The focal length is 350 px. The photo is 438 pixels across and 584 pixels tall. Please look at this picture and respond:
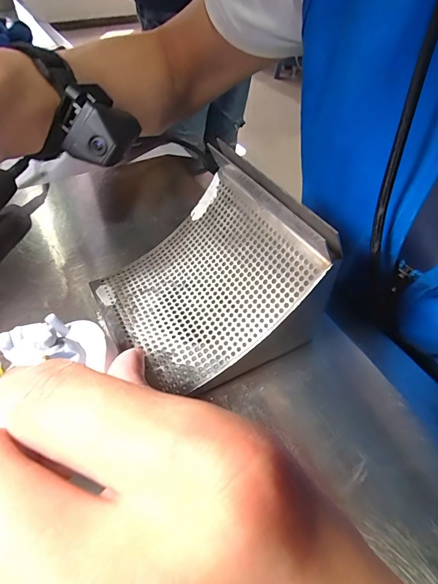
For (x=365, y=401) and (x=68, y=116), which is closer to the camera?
(x=365, y=401)

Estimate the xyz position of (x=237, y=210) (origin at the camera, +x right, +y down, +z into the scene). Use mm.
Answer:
(10, -45, 195)

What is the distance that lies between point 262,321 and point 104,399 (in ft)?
0.354

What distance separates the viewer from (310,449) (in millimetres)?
155

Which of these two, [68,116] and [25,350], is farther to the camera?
[68,116]

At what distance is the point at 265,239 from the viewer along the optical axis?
0.179m

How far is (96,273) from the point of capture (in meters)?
0.229

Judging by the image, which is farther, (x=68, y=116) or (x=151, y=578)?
(x=68, y=116)

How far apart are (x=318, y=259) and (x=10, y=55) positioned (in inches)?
7.86

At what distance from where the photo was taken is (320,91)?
25.3cm

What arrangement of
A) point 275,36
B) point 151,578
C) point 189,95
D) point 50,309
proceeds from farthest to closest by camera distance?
point 189,95
point 275,36
point 50,309
point 151,578

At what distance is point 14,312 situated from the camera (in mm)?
207

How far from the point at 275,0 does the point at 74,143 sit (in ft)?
0.600

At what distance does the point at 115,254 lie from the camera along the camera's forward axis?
0.795ft

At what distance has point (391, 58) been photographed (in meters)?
0.206

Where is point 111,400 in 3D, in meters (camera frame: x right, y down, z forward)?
(-0.021, 0.021, 0.069)

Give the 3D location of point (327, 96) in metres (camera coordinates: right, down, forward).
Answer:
(0.077, -0.138, 0.248)

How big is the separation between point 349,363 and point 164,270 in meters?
0.117

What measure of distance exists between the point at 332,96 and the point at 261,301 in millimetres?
168

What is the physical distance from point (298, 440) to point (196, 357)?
0.061 m

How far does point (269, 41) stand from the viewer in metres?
0.273

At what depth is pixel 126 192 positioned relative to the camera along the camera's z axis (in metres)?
0.301

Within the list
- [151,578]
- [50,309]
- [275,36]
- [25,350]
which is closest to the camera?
[151,578]
